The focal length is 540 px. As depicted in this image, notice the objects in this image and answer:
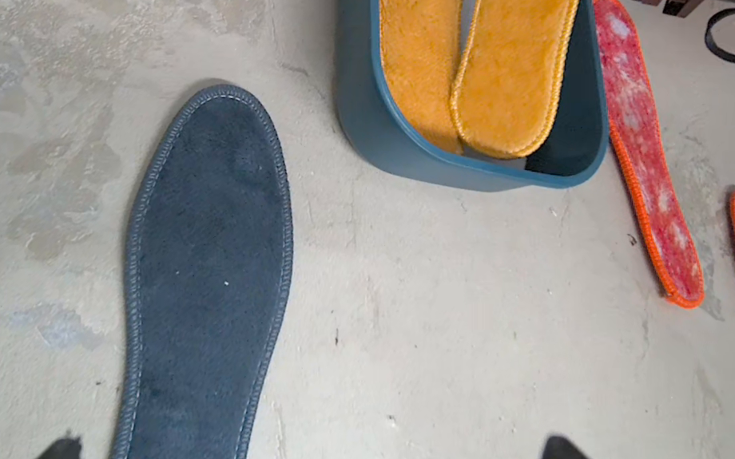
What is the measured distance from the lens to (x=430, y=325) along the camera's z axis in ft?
1.05

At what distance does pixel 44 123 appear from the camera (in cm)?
23.3

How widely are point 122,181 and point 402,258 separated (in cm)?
15.8

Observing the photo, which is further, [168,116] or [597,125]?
[597,125]

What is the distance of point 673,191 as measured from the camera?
448mm

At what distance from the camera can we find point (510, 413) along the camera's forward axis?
0.34 metres

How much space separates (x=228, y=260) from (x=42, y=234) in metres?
0.08

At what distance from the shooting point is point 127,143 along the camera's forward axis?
25.1cm

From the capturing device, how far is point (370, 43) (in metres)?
0.26

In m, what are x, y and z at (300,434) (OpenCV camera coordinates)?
(-0.034, 0.091, 0.273)

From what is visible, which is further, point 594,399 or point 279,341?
point 594,399

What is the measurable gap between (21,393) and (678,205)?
45.4 centimetres

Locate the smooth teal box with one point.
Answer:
(357, 47)

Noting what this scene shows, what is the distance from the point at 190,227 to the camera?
0.26 meters

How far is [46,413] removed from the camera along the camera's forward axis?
221 mm

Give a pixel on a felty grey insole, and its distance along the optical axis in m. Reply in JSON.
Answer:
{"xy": [204, 271], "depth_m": 0.256}

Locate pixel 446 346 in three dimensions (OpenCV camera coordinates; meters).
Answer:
(0.043, 0.060, 0.323)

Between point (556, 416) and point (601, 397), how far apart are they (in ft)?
0.14

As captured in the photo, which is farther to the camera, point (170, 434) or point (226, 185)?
point (226, 185)
